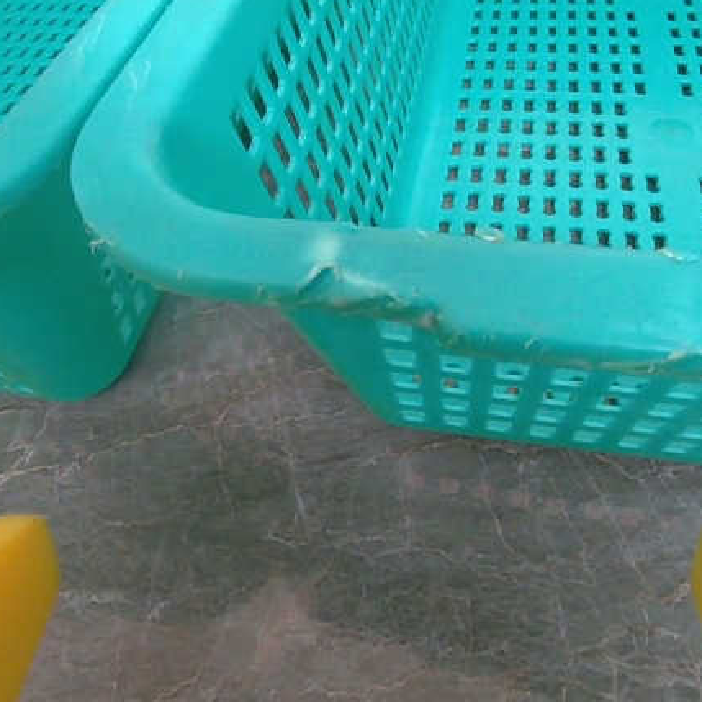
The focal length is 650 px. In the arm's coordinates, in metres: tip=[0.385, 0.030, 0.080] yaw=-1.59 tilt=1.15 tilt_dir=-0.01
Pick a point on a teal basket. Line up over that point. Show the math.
Teal basket: at (557, 174)
Going straight down, the gripper lands at: (384, 655)
Error right in the image: about 0.066 m
Error up in the image: about 0.157 m
Image right, in the arm's axes = (cos(yaw), sin(yaw)) = (cos(-1.59), sin(-1.59)) = (-0.019, -1.000)
Image up, in the arm's axes = (-sin(yaw), cos(yaw)) = (1.000, -0.019)
Move = error right * image right + error up * image up = 0.066 * (-0.019, -1.000) + 0.157 * (1.000, -0.019) = (0.156, -0.069) m
Goal = tip + move = (0.385, 0.030) + (0.156, -0.069) = (0.541, -0.039) m
Length of the move = sqrt(0.156^2 + (-0.069)^2) = 0.171 m
Lined up already (within 0.02 m)? 0.171 >= 0.02, so no
